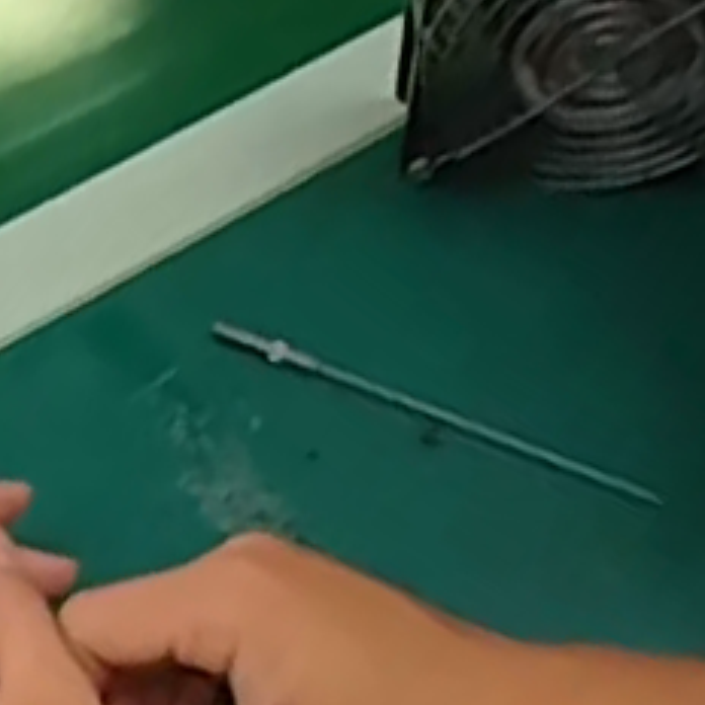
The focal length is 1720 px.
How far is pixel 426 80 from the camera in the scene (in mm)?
568

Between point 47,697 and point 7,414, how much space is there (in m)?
0.134

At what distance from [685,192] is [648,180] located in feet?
0.046

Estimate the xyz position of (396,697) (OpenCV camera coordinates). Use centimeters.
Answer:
(1.1, 8.3, 40.9)

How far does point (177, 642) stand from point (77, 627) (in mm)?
26

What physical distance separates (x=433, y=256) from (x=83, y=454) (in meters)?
0.150

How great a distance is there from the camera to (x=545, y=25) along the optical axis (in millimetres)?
535

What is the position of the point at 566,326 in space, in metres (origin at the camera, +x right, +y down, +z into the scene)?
(0.075, -0.009, 0.612)

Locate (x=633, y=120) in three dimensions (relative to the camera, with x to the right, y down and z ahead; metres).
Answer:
(0.090, -0.074, 0.569)

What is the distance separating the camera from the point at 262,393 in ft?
1.750

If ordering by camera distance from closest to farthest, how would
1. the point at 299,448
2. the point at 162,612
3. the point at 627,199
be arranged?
the point at 162,612 < the point at 299,448 < the point at 627,199

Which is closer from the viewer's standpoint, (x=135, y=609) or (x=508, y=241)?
(x=135, y=609)

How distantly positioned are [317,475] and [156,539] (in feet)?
0.182

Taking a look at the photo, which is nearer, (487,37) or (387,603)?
(387,603)

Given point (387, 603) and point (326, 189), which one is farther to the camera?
point (326, 189)

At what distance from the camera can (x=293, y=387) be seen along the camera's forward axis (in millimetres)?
535

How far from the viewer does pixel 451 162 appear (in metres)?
0.587

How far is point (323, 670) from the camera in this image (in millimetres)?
408

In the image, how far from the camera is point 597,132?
0.572 m

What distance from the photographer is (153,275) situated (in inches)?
21.72

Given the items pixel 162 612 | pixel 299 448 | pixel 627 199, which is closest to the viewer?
pixel 162 612

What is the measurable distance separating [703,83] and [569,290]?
8.6cm

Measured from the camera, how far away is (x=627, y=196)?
23.50 inches
